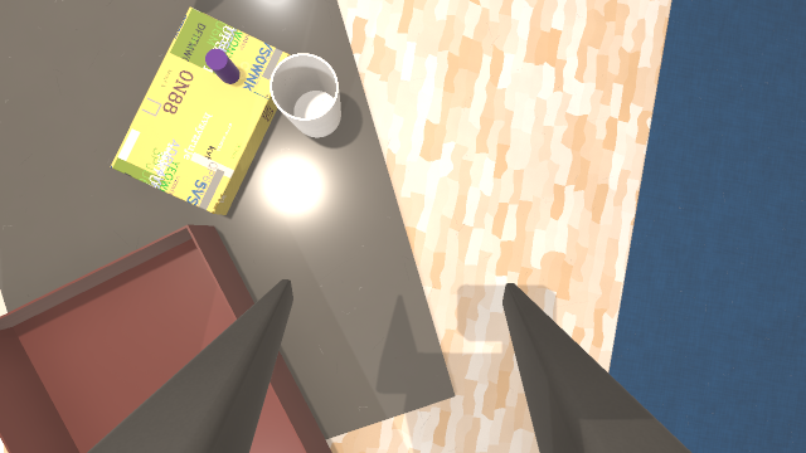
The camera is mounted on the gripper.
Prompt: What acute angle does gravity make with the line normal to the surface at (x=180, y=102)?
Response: 0°.

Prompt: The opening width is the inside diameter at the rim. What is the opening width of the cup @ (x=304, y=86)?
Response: 0.043 m.

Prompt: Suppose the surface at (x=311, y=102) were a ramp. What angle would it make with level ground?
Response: 0°.

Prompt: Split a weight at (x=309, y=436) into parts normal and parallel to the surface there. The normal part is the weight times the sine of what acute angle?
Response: 0°.

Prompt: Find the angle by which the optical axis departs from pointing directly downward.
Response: 4°.

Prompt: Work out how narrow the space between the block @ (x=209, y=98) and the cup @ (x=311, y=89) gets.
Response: 0.010 m.

